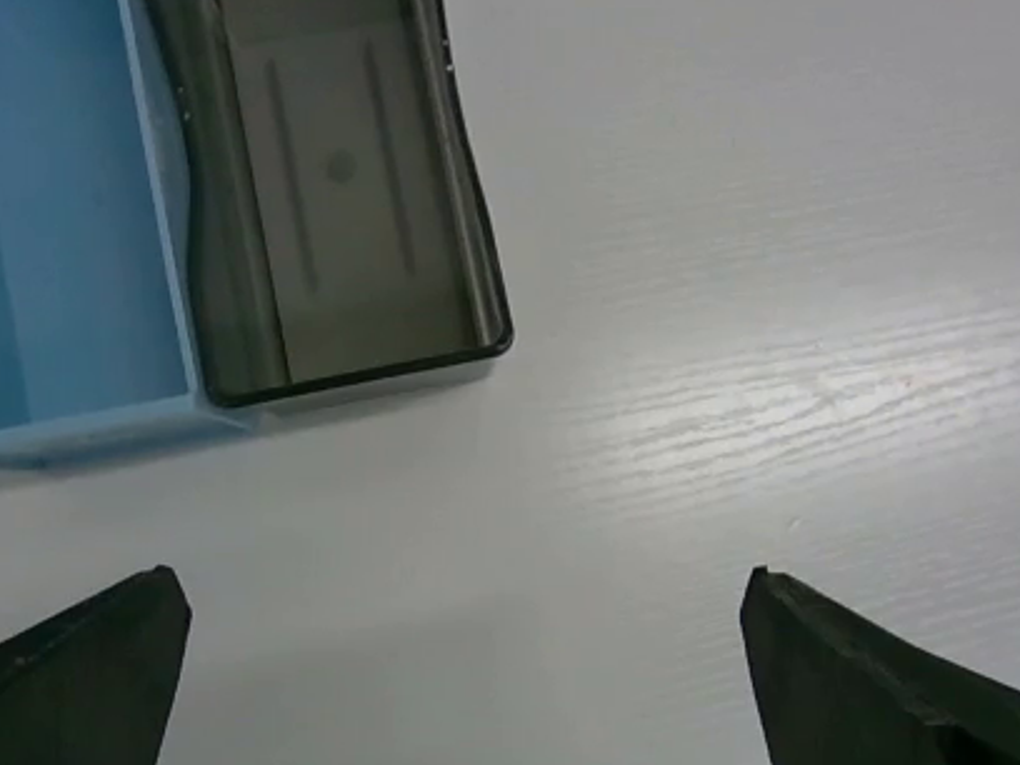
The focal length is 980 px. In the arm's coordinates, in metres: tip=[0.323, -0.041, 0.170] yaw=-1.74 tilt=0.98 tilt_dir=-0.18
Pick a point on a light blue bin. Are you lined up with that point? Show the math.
Light blue bin: pixel (26, 168)
Where the gripper would land if lowered vertically: (472, 580)
Offset right in the picture: about -0.141 m
Offset up in the picture: about 0.133 m
Picture right, in the arm's axes = (cos(yaw), sin(yaw)) = (cos(-1.74), sin(-1.74)) = (-0.168, -0.986)
Picture up, in the arm's axes = (-sin(yaw), cos(yaw)) = (0.986, -0.168)
Move = offset right * picture right + offset up * picture up = -0.141 * (-0.168, -0.986) + 0.133 * (0.986, -0.168) = (0.155, 0.117) m
Target = tip + move = (0.323, -0.041) + (0.155, 0.117) = (0.478, 0.076) m
Length of the move = sqrt(0.155^2 + 0.117^2) = 0.194 m
Lined up (within 0.02 m)? 0.194 >= 0.02, so no
